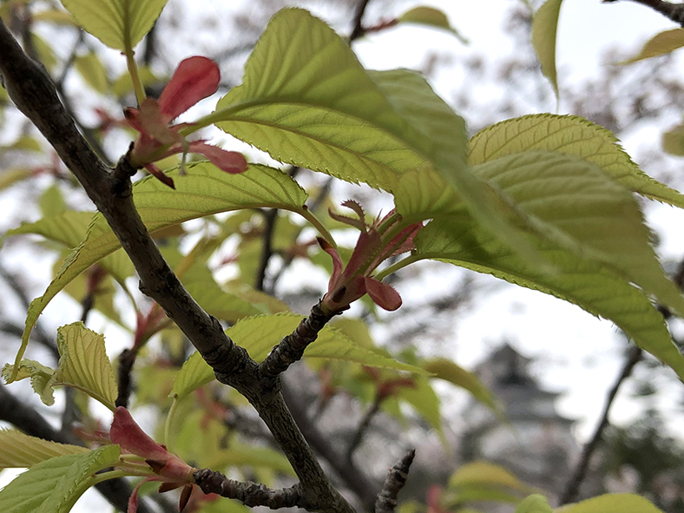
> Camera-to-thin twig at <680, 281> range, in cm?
That's 42.0 cm.
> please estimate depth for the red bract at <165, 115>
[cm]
The red bract at <165, 115> sits about 14.8 cm away.
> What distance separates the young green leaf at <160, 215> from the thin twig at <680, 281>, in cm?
roughly 36.2 cm
